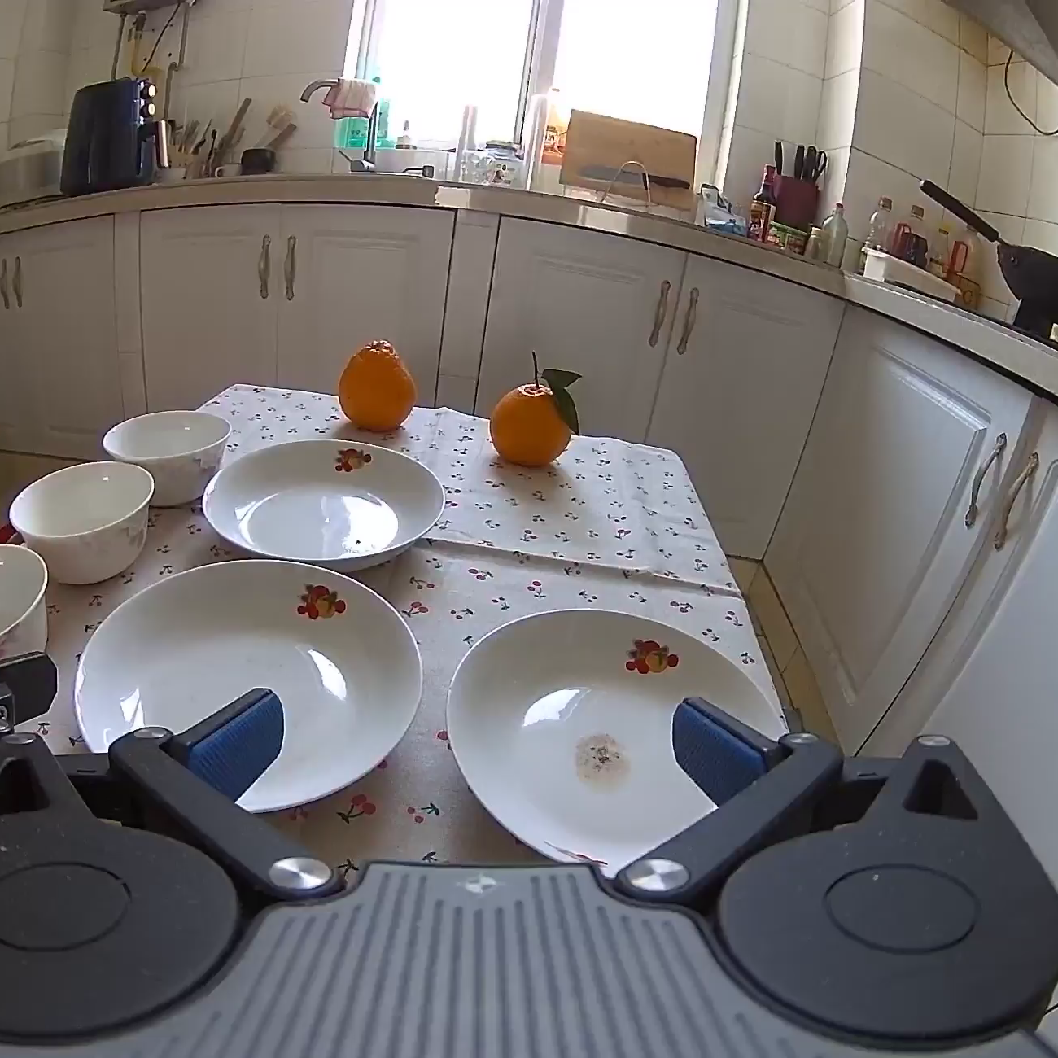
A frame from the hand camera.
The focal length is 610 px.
Of two statements, 'the white plate at pixel (213, 633) is left of the centre' and 'the white plate at pixel (213, 633) is right of the centre', which is false, the first or the second? -> The second.
If this photo were cut into a left photo and a right photo, which one, left or right, would the plain white bowl at pixel (82, 516) mostly fit into? -> Left.
To slide the plain white bowl at pixel (82, 516) to the horizontal centre of the photo, which way should it move, right or left? -> Right.
